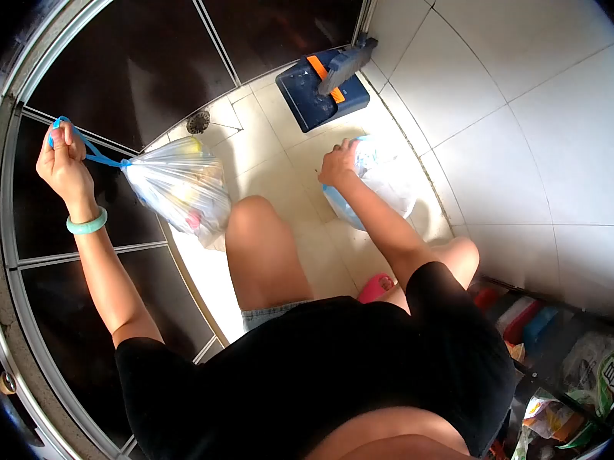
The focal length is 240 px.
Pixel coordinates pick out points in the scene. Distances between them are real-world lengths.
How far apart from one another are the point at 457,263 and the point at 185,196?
0.622m

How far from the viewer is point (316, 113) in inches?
31.42

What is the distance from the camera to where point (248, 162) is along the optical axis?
816 mm

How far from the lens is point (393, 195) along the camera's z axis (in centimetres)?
59.3

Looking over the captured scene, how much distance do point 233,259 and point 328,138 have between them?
56.2 centimetres

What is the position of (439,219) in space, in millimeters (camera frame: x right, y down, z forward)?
(518, -40, 822)

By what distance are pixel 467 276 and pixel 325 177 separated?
423 millimetres

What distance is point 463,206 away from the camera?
692mm

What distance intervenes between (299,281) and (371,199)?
25.0 centimetres

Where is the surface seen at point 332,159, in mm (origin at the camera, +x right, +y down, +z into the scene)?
(59, -164, 524)

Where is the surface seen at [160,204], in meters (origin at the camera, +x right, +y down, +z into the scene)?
(-0.287, -0.048, 0.394)

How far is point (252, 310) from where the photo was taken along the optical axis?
19.15 inches

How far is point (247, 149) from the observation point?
813 millimetres

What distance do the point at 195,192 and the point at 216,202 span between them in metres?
0.092

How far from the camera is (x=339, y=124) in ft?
2.642

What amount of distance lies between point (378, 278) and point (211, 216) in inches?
22.73

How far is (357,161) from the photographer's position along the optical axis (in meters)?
0.658

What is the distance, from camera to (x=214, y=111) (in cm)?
81.6
